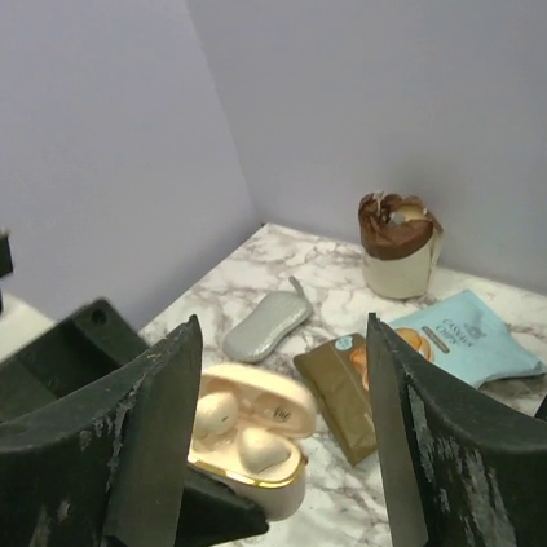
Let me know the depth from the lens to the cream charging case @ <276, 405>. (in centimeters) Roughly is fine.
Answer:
~19cm
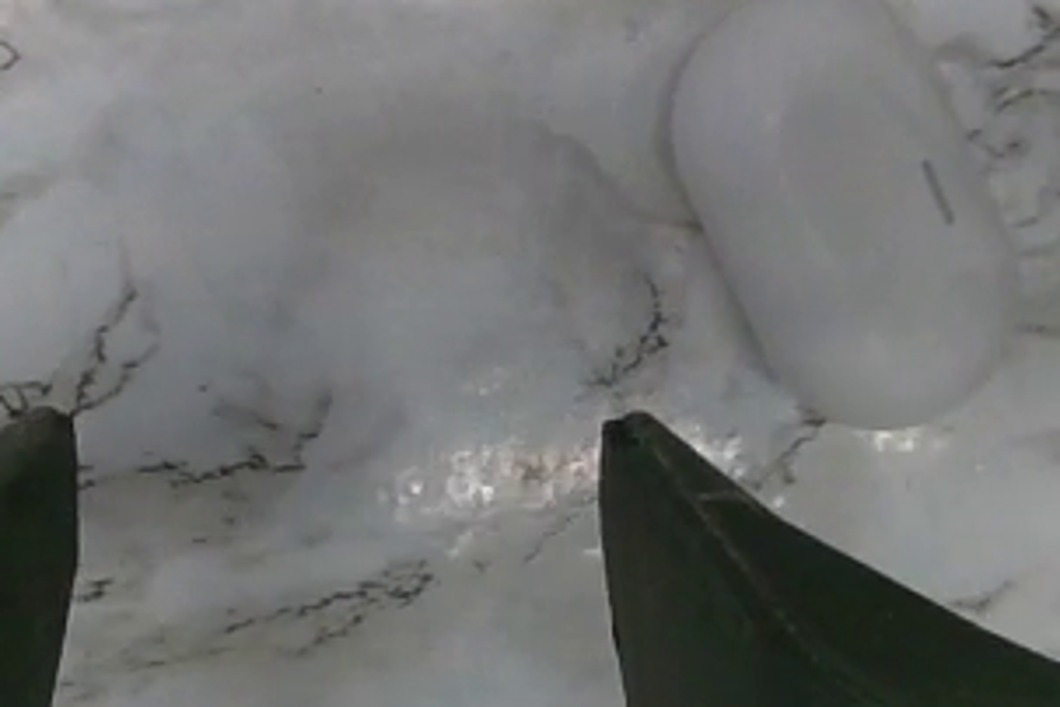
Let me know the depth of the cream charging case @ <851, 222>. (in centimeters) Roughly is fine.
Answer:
~19cm
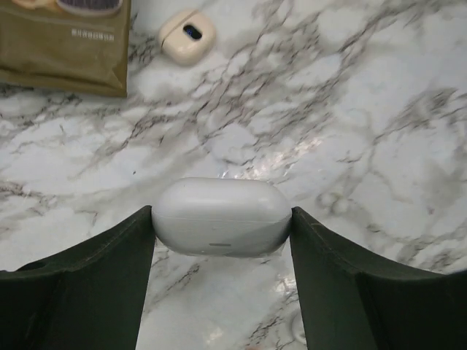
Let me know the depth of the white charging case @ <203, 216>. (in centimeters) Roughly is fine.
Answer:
~13cm
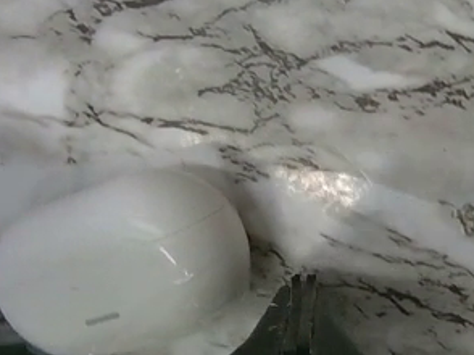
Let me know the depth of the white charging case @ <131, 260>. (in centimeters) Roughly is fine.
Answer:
~13cm
